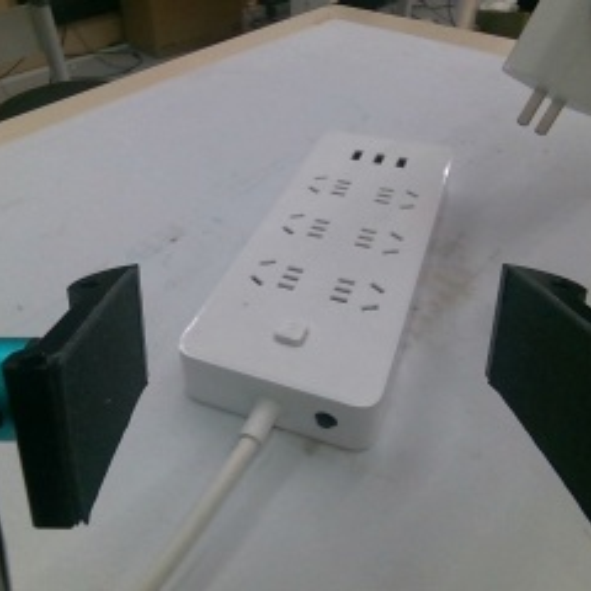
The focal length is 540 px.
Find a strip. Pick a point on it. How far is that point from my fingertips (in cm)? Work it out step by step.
Where the fingertips would meet: at (318, 304), depth ≈ 11.2 cm
Strip: at (328, 264), depth ≈ 25.9 cm
Forward = object depth - fingertip depth = 25.9 - 11.2 = 14.7 cm
Right of the fingertips ≈ 1.8 cm
Down from the fingertips ≈ -1.7 cm
Straight-line distance = √(forward² + right² + down²) = √(14.7² + 1.8² + (-1.7)²) = 14.9 cm
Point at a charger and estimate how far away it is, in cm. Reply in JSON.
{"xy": [567, 57], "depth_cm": 20.8}
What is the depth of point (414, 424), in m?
0.23
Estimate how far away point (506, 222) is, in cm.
32.9
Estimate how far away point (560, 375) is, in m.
0.09
